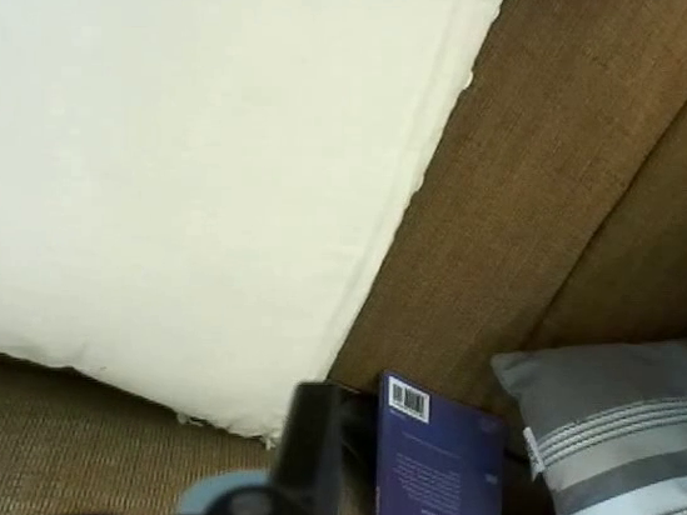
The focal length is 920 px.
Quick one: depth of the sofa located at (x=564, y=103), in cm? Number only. 80.4
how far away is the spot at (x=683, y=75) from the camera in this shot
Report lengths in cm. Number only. 81.7
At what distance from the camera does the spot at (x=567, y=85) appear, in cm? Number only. 79.6
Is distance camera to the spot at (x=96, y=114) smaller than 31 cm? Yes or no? no
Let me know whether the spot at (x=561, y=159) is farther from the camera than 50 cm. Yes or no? yes
